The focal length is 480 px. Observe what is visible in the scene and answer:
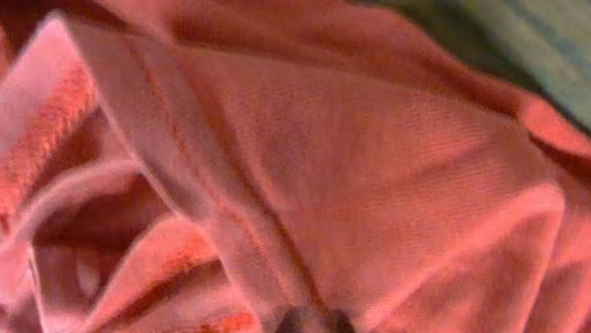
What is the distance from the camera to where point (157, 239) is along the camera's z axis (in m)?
0.10

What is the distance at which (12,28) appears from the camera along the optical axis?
10.9 centimetres

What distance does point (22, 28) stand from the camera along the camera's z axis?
0.360 feet

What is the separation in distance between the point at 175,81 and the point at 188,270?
1.75 inches

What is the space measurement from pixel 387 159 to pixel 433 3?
0.147 ft

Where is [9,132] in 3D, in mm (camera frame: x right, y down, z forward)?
(-59, -7, 99)

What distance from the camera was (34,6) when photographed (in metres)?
0.11

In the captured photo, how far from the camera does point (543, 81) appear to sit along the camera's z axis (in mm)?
115

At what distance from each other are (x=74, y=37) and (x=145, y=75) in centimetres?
1.4

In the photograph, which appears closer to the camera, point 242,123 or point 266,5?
point 242,123

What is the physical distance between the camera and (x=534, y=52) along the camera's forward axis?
0.11 m

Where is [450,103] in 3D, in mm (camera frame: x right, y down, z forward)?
(32, -13, 98)

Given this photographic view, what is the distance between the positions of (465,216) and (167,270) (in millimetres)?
65

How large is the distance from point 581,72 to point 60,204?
0.13 meters

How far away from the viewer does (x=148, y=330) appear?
10.7 centimetres

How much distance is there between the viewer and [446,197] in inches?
3.82

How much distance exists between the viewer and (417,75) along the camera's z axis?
10.5 centimetres

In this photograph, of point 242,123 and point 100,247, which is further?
point 100,247

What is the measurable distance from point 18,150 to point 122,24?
0.116 ft

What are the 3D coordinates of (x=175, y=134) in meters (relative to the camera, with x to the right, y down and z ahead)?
(-0.021, -0.006, 0.083)
